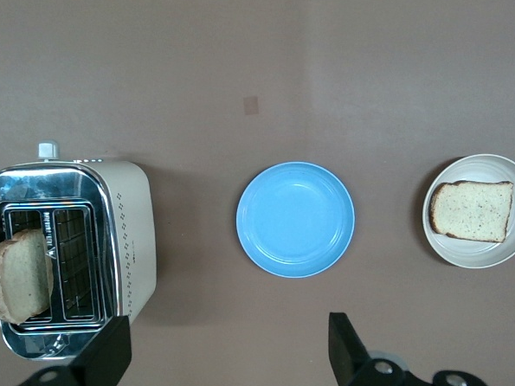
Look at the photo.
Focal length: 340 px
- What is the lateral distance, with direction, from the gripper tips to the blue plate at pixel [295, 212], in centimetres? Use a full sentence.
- To be in line with the blue plate at pixel [295, 212], the fingertips should slide 8.3 cm to the right.
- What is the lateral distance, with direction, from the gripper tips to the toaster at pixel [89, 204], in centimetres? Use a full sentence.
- To be in line with the toaster at pixel [89, 204], the fingertips should slide 18.3 cm to the left.
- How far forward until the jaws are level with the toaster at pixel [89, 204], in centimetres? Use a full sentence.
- The gripper's remaining advance to be level with the toaster at pixel [89, 204] is 23.3 cm.
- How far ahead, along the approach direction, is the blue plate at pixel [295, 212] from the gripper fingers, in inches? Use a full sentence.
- For the fingertips to be even with the blue plate at pixel [295, 212], the arm must advance 16.2 in.
